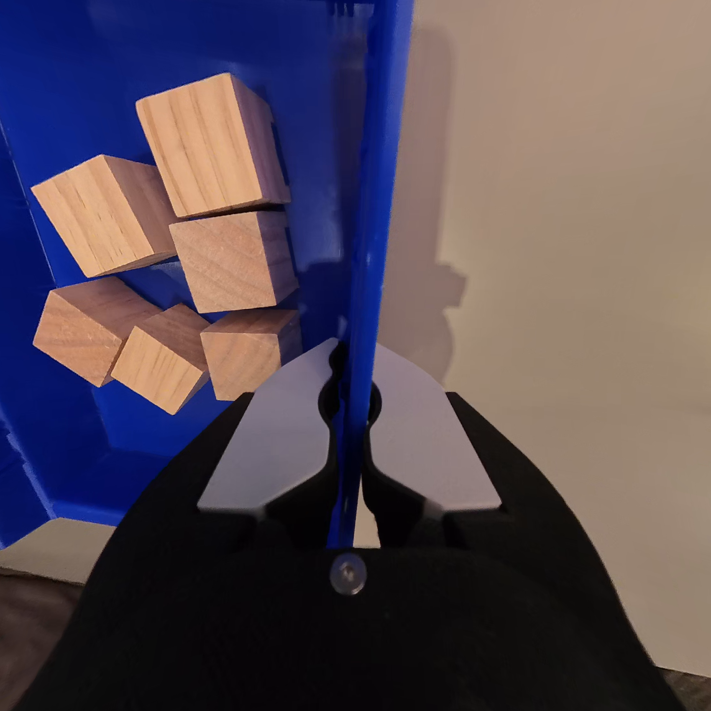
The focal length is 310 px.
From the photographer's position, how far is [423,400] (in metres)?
0.093

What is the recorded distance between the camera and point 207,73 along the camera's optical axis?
0.134 meters

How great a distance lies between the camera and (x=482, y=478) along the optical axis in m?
0.070

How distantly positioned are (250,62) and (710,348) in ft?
0.870

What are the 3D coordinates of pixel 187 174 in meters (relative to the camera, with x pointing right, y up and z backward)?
(-0.063, 0.068, -0.116)

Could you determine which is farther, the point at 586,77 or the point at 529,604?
the point at 586,77

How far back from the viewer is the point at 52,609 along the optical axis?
14.51 inches

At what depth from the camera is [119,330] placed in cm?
15.4

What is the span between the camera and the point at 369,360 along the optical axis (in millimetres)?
86

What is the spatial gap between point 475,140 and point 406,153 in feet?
0.100

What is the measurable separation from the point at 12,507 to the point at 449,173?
1.012 feet

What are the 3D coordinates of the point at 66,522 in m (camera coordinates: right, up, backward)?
(-0.282, -0.164, -0.298)

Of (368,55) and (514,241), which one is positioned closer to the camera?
(368,55)

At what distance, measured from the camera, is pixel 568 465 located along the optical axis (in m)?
0.208

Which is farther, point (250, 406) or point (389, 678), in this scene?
point (250, 406)

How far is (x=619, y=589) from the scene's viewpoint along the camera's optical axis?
10.04 inches

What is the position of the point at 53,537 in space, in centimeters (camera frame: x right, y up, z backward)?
(-30.9, -18.6, -31.2)

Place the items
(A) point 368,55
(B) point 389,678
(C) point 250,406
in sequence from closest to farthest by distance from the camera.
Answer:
(B) point 389,678
(C) point 250,406
(A) point 368,55

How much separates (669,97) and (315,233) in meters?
0.156

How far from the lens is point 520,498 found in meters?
0.066

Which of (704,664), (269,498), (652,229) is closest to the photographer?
(269,498)

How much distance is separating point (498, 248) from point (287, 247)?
106mm

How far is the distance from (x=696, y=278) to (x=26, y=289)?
1.151ft
